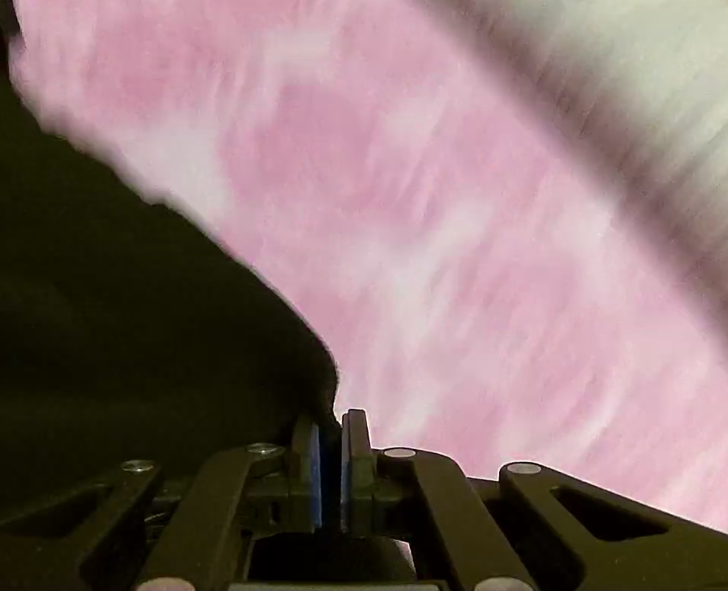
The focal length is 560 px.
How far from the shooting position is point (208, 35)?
334mm

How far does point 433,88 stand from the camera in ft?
1.236

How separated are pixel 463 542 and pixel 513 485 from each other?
20mm

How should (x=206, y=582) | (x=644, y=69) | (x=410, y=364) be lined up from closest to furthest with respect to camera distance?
(x=206, y=582), (x=410, y=364), (x=644, y=69)

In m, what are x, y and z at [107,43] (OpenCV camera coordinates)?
(-0.157, -0.157, 0.304)

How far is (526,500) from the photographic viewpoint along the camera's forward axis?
0.266 feet

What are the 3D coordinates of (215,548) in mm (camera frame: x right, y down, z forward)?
(-19, 33, 68)

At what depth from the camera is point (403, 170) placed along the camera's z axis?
0.326 meters

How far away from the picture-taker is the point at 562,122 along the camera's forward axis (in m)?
0.403

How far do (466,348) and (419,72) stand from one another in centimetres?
21.1

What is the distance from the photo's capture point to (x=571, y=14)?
1.240ft

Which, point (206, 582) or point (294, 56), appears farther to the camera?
point (294, 56)

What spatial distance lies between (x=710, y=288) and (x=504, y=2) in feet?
0.878

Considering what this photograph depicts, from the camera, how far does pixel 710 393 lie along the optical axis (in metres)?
0.325

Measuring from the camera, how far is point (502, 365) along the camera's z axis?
28.1 cm

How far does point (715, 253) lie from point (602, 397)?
0.158 meters

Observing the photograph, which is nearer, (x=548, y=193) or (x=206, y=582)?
(x=206, y=582)

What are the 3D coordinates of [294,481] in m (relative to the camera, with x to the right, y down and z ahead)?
(-0.012, 0.034, 0.099)

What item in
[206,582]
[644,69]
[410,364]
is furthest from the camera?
[644,69]

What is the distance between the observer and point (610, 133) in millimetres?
381

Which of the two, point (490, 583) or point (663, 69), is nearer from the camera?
point (490, 583)

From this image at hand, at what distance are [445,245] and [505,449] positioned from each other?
0.371 ft

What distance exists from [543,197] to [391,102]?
11.6cm
